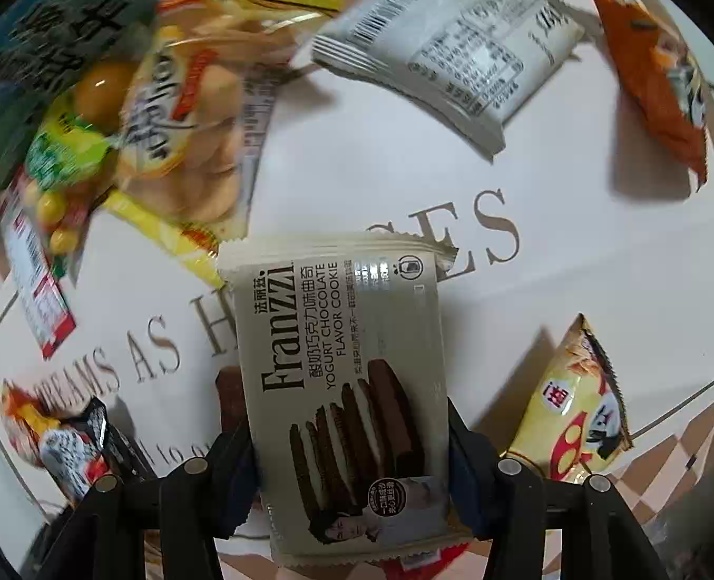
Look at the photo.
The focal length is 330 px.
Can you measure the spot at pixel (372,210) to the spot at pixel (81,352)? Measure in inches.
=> 8.7 in
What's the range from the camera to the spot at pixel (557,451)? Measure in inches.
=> 4.1 in
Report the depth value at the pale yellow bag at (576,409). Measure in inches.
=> 4.1 in
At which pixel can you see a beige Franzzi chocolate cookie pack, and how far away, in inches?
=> (349,383), 3.2 in
